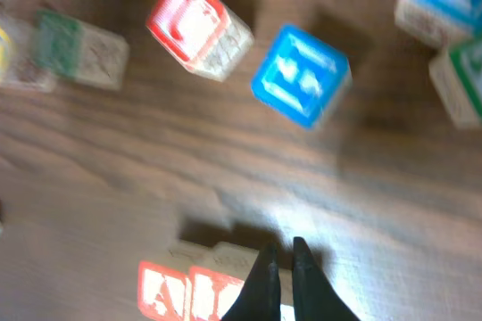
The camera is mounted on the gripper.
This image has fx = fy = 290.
How wide is the cube at (302, 80), so I know how far to open the claw? Tell me briefly.
Close to 31 millimeters.
From the camera, how far is the cube at (302, 80)? Tell me briefly.
113 millimeters from the camera.
